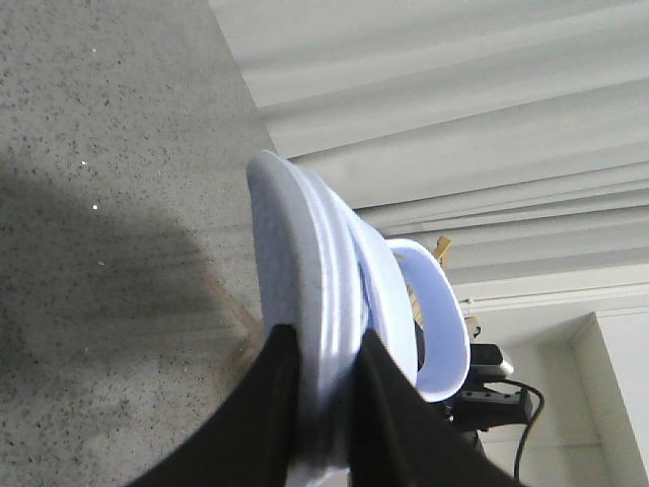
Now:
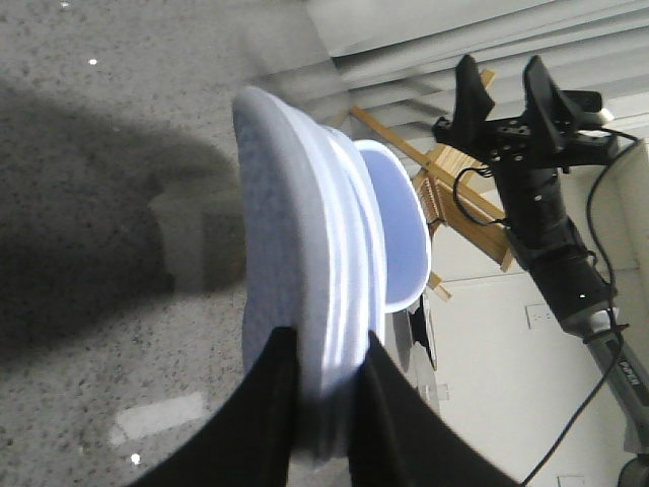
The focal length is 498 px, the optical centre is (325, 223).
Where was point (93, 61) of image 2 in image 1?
[96, 200]
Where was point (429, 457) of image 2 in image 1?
on the gripper
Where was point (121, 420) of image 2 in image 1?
out of view
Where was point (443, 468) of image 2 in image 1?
on the gripper
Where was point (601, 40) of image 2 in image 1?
[546, 220]
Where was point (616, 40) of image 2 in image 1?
[558, 221]
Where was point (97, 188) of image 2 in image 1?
[75, 304]
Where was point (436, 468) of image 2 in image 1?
on the gripper
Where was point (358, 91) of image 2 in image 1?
hidden
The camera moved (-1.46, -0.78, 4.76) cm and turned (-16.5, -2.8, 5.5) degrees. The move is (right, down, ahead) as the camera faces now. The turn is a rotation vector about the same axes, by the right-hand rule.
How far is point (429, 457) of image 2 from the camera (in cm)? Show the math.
In image 1: it moves with the camera, so can't triangulate
Depth ≈ 6.8 cm
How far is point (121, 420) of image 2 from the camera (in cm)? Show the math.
In image 1: out of view, so can't triangulate
Depth ≈ 23.5 cm
